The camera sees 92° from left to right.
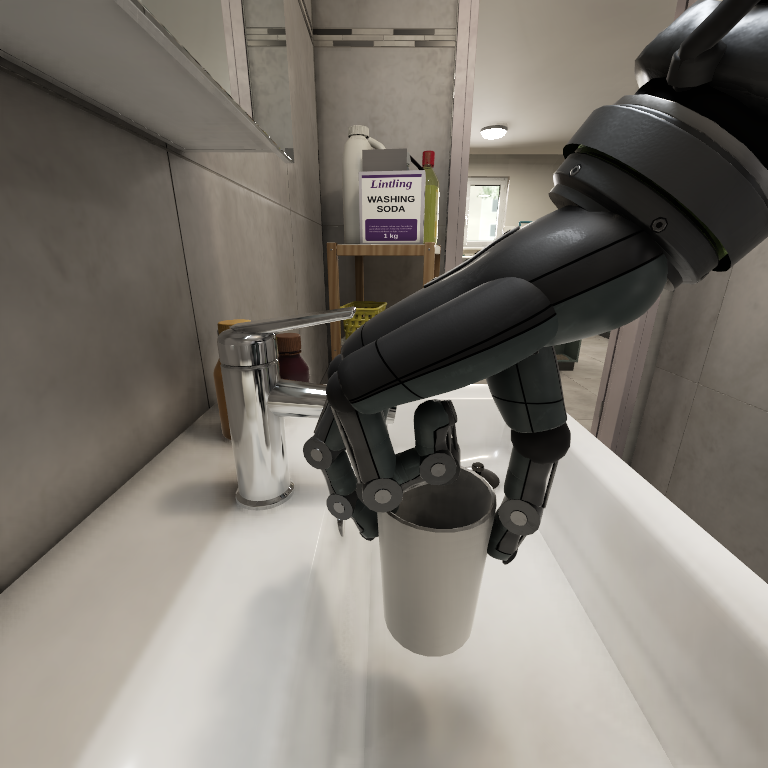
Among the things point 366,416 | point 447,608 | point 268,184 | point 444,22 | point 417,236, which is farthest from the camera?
point 444,22

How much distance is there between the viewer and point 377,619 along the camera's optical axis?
324 mm

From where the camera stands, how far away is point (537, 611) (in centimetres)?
33.2

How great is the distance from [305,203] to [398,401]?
126.0 centimetres

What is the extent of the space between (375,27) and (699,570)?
5.856 feet

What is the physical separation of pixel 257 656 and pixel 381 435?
15.8 cm

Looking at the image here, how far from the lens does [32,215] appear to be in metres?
0.266

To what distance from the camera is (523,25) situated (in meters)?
2.331

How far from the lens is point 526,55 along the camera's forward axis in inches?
105.52

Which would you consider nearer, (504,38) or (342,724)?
(342,724)

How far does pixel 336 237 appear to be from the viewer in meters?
1.559

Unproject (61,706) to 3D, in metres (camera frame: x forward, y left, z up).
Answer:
(0.180, 0.156, -0.156)

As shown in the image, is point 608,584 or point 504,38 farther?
point 504,38

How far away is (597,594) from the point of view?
0.334 meters

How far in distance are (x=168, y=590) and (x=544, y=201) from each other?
647.1cm

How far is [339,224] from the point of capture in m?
1.542

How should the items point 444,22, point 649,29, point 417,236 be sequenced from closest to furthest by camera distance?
point 417,236, point 444,22, point 649,29

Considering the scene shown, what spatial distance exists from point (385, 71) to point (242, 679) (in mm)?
1763

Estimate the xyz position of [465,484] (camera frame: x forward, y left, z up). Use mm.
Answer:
(229, -50, -62)

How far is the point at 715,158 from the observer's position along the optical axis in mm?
91

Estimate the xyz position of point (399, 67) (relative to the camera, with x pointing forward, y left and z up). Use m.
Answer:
(1.369, -0.057, 1.165)

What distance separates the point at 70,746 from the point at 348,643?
0.564 feet
